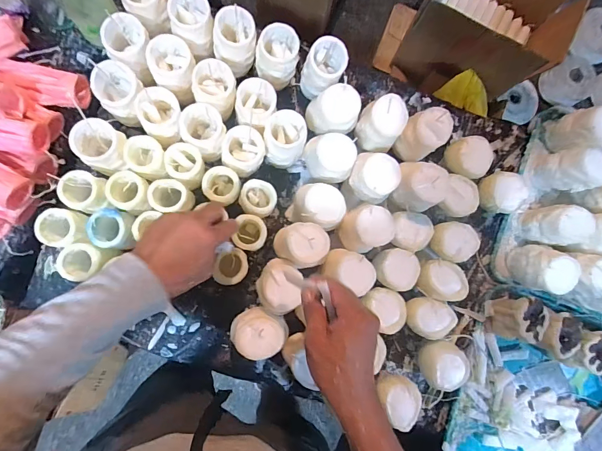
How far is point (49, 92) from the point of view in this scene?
55.3 centimetres

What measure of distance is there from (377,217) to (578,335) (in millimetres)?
377

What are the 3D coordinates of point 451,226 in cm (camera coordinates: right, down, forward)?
(25.0, 0.2, 57.6)

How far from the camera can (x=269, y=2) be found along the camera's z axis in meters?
1.21

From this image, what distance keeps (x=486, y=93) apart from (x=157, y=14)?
0.93m

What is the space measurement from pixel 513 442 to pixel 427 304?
303 mm

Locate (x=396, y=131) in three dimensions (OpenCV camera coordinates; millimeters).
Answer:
(150, -146, 541)

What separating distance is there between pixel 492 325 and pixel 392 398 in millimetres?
237

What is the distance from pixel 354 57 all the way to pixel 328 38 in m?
0.97

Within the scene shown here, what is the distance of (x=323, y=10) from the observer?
1.18 meters

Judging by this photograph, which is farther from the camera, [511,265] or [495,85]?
[495,85]

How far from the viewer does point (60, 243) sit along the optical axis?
1.512 feet

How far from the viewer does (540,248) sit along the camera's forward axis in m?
0.59

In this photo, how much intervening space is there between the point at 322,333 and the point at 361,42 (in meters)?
1.30

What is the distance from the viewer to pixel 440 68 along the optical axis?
3.342ft

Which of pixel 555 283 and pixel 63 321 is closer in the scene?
pixel 63 321

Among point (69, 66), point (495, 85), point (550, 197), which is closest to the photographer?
point (69, 66)

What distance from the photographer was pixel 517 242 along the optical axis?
639 mm

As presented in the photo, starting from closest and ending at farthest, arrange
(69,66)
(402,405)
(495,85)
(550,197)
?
(402,405), (69,66), (550,197), (495,85)

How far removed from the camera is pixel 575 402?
0.62m

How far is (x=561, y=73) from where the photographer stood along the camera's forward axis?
1.37 meters

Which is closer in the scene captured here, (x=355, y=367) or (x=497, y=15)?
(x=355, y=367)

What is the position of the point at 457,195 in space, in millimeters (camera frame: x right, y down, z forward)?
(267, -51, 589)
